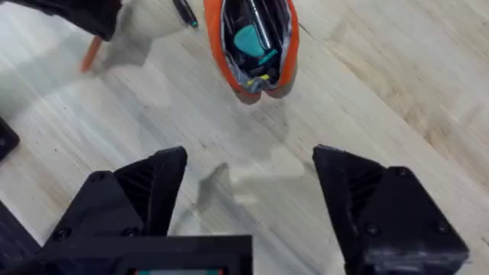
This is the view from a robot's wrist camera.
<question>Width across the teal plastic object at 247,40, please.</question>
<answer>2.8 centimeters</answer>
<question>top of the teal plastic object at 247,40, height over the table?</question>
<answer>3.3 centimeters</answer>
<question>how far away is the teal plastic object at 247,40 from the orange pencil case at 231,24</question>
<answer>2.9 centimeters</answer>
